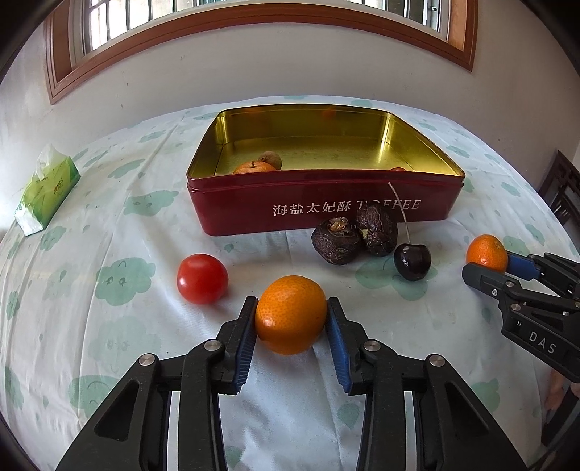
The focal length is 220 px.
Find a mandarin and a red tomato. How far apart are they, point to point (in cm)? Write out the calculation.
Mandarin: pixel (290, 311), depth ≈ 9.6 cm
Red tomato: pixel (202, 277), depth ≈ 11.6 cm
Difference in the image plane ≈ 5.0 cm
Depth difference = 11.6 - 9.6 = 2.0 cm
Distance = sqrt(difference in the image plane^2 + depth difference^2) = sqrt(5.0^2 + 2.0^2) = 5.4 cm
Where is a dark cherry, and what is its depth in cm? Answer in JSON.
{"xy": [411, 259], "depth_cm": 13.0}
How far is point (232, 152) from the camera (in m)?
0.255
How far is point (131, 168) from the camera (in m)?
0.250
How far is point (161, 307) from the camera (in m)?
0.125
